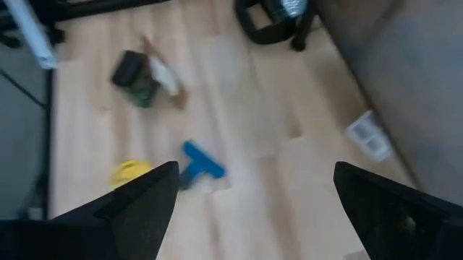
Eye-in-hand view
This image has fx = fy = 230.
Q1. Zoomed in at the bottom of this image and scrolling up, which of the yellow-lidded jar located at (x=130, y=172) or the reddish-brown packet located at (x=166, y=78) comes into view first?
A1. The yellow-lidded jar

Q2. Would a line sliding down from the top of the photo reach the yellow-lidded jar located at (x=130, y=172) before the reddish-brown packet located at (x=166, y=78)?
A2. No

